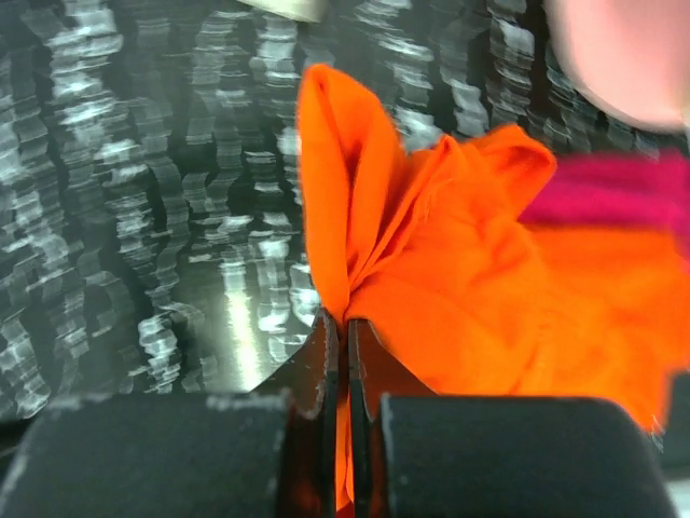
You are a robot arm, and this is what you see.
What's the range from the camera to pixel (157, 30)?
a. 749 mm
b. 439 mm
b. 439 mm
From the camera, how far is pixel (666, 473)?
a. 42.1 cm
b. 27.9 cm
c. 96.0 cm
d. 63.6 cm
a. 42.1 cm
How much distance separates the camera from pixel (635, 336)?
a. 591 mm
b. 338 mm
b. 338 mm
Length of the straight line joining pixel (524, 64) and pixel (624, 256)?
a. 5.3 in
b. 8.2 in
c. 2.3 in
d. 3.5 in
b. 8.2 in
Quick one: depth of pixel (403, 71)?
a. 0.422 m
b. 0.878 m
a. 0.422 m
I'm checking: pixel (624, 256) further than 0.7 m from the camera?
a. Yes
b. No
b. No
